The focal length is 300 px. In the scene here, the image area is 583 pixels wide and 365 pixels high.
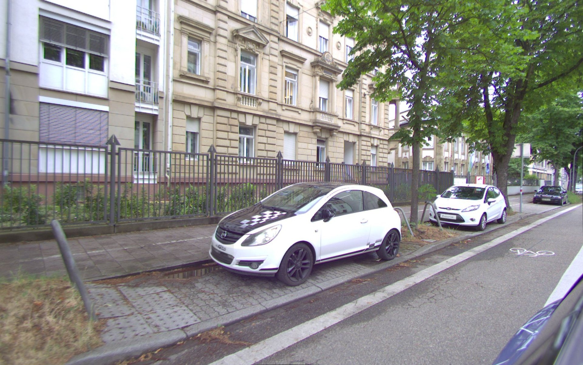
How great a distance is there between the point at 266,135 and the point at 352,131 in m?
8.17

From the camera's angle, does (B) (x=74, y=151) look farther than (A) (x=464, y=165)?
No

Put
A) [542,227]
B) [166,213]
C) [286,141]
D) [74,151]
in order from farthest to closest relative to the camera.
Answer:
[286,141] > [74,151] > [542,227] > [166,213]

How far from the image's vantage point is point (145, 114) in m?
13.7

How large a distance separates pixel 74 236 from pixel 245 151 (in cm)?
1436

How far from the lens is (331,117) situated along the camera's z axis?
812 inches

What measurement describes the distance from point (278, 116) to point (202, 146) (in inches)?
198

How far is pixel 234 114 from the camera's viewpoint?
15736 millimetres

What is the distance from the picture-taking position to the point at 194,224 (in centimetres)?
827

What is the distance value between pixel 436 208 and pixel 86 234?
10491 mm

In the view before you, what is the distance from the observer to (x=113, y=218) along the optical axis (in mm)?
7043

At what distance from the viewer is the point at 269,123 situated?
17.4 meters

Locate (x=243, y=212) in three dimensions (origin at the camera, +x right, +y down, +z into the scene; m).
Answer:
(-0.73, 0.53, 4.99)

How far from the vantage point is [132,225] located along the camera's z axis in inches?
284

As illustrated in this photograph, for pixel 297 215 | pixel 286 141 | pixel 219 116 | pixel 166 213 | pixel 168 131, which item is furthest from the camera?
pixel 286 141

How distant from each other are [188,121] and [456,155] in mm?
33869

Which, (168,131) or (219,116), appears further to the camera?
(219,116)

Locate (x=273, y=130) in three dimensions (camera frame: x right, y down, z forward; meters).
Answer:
(-0.85, -2.71, 17.57)

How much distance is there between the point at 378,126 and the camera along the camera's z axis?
81.9 ft

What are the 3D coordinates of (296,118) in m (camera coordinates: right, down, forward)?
(0.53, -3.60, 18.62)

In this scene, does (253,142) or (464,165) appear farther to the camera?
(464,165)

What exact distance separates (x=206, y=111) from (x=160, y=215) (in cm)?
709

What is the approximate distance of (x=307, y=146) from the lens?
1961 cm
